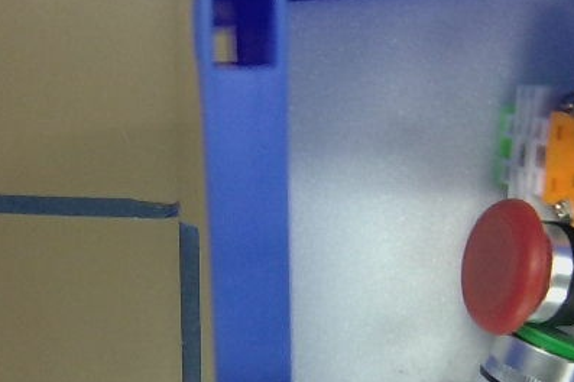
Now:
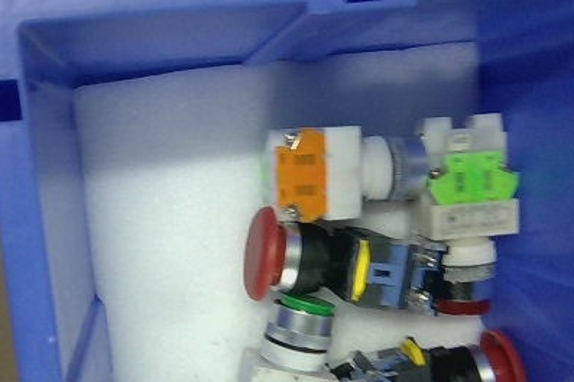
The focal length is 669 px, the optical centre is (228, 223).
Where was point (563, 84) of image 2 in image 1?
out of view
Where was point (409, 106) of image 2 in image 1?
out of view
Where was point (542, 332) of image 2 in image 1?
out of view
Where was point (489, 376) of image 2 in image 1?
out of view
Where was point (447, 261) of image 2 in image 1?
out of view
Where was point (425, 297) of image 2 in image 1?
out of view
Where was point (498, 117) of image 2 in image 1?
out of view
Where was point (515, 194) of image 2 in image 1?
out of view
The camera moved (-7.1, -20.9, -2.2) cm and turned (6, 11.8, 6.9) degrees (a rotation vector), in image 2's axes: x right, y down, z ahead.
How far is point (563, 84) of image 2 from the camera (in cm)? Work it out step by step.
In image 1: out of view, so can't triangulate
Depth ~ 23.7 cm
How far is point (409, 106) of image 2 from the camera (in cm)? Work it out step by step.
In image 1: out of view, so can't triangulate
Depth ~ 28.9 cm
